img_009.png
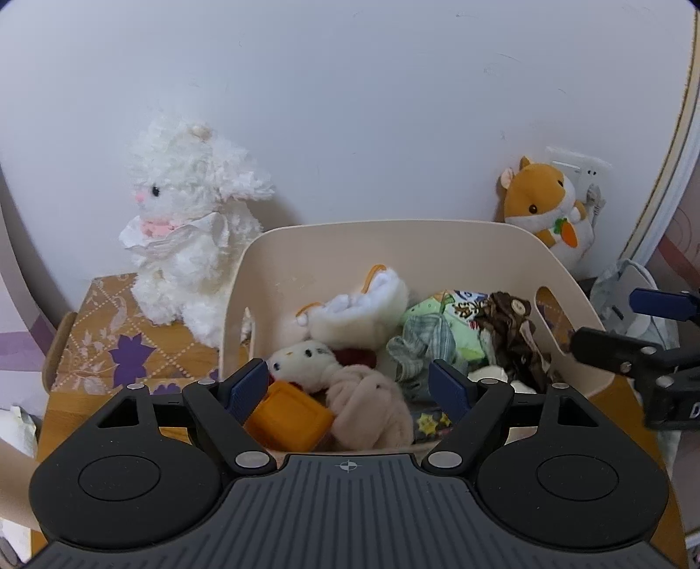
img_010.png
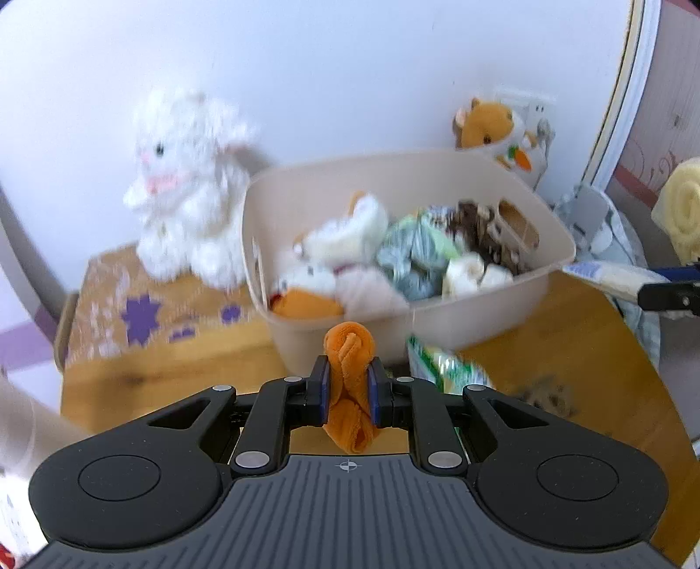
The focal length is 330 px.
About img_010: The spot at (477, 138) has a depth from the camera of 41.7 centimetres.
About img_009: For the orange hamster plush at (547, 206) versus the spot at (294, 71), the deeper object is the orange hamster plush at (547, 206).
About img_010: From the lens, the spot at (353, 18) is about 28.7 centimetres away.
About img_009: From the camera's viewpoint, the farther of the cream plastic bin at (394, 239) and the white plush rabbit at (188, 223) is the cream plastic bin.
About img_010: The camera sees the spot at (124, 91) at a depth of 27.3 centimetres.
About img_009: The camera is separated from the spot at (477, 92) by 31.8 centimetres.
